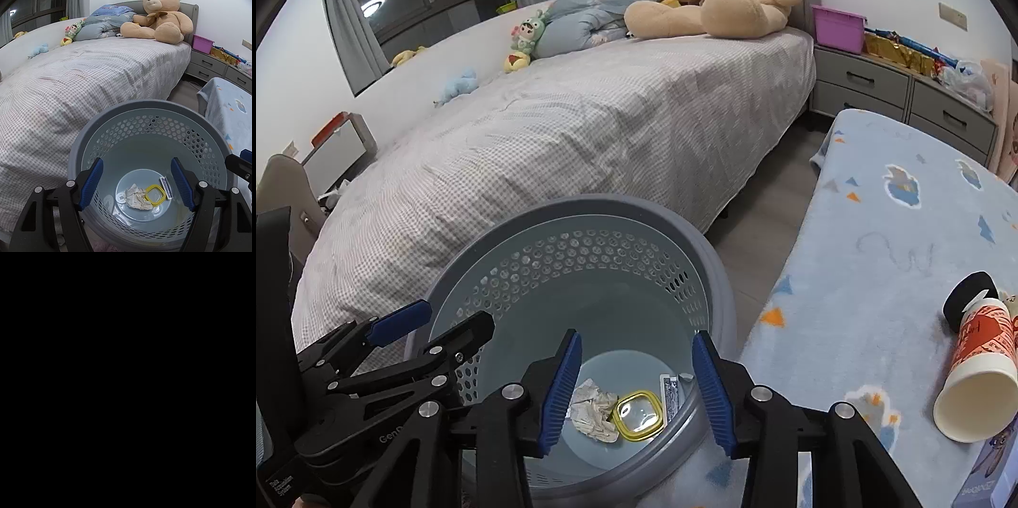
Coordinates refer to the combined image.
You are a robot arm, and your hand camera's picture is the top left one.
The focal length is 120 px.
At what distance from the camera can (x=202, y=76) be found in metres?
1.103

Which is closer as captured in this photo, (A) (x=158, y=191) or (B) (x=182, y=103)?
(A) (x=158, y=191)

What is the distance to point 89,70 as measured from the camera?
0.264 meters

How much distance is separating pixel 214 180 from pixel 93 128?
23.7 cm

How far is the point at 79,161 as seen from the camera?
151mm

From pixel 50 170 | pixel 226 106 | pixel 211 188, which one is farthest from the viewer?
pixel 226 106

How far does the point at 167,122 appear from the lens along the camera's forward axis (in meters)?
0.256

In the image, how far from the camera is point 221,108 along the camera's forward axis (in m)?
0.267

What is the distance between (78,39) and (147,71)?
127.3cm

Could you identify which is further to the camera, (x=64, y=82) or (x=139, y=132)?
(x=139, y=132)

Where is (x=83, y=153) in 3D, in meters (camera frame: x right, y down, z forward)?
(-0.064, 0.040, 0.167)

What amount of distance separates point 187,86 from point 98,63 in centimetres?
124.5

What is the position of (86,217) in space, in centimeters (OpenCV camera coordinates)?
(-4.5, 9.4, 9.3)

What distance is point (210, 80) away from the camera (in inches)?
17.57

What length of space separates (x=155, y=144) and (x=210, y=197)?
252 millimetres

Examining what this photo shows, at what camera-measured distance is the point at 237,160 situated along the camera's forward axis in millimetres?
79

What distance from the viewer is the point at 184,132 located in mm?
245
